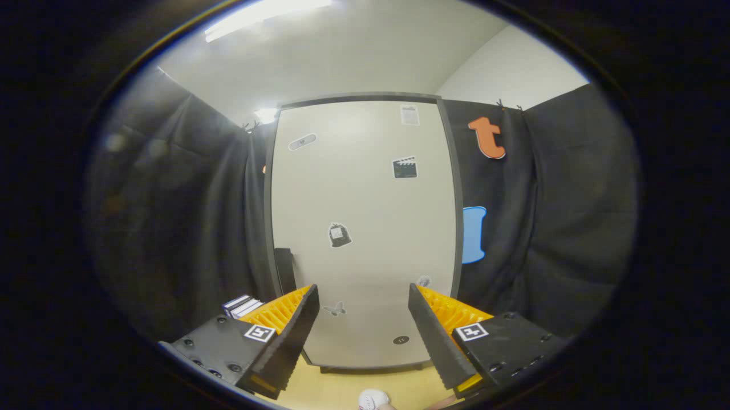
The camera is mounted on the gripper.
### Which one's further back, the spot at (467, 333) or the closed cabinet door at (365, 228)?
The closed cabinet door at (365, 228)

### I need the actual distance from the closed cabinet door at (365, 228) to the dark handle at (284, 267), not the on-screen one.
16.9 centimetres

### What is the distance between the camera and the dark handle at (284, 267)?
29.7 centimetres

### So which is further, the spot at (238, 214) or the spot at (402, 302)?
The spot at (238, 214)

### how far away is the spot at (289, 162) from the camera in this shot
33.1 centimetres

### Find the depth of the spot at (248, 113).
176.8 centimetres

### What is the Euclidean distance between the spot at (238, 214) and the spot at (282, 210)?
83.9 centimetres

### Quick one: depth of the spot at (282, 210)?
33.0 centimetres

